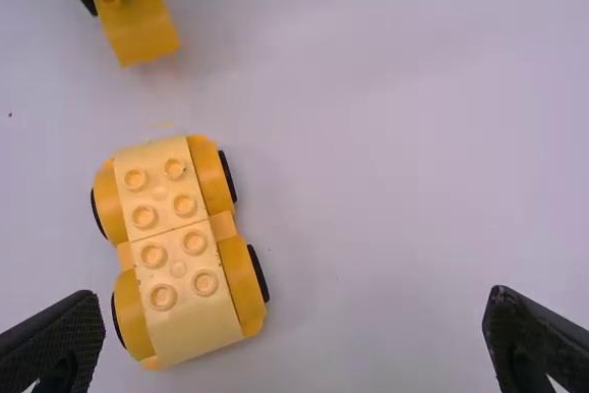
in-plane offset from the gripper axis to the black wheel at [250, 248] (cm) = left: 2; down: 3
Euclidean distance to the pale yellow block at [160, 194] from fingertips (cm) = 9
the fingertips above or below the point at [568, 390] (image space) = above
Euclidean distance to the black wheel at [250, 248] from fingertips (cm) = 8
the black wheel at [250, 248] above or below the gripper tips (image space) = above
